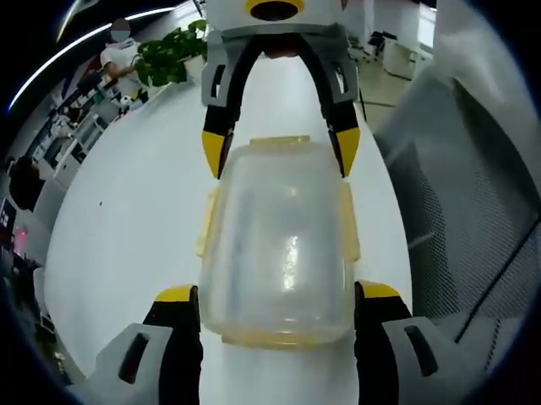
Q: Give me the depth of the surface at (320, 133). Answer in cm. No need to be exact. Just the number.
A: 28
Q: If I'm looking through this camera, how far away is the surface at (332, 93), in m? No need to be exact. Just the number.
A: 0.11
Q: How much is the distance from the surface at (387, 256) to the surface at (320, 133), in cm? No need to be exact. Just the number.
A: 21
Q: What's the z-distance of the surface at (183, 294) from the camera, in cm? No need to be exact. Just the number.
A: 8
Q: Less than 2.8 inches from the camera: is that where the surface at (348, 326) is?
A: No
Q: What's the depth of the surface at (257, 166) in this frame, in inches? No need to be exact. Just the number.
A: 8
